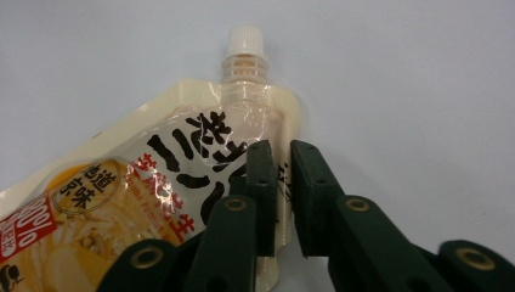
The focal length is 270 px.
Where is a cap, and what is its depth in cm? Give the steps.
Location: (245, 34)
Edge pixels: (229, 41), (263, 42)
Size in the image = √((263 − 229)² + (42 − 41)²) = 34 px
Physical size ≈ 1.6 cm
Depth = focal length × physical size / size in the image = 270 × 1.6 / 34 = 12.7 cm
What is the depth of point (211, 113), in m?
0.118
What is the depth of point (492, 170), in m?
0.116
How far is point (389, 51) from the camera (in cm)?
14.0
